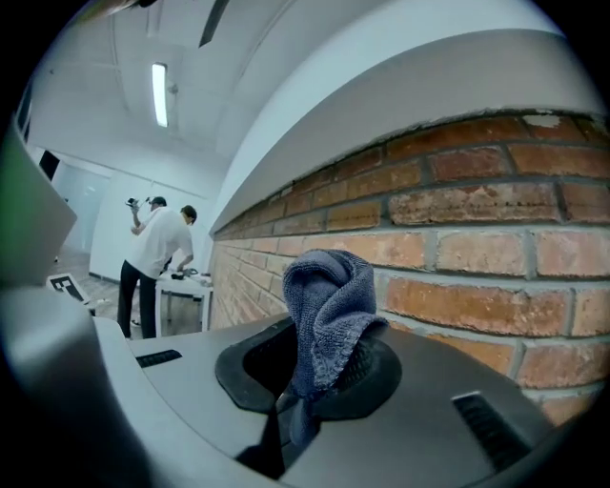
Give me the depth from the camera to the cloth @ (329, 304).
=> The cloth @ (329, 304) sits about 8 centimeters away.
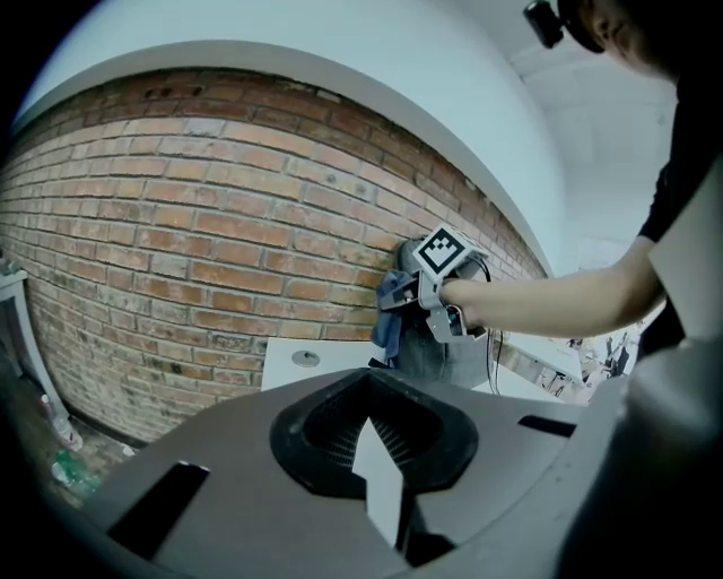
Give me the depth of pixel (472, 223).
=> Pixel (472, 223) sits about 64 centimeters away.
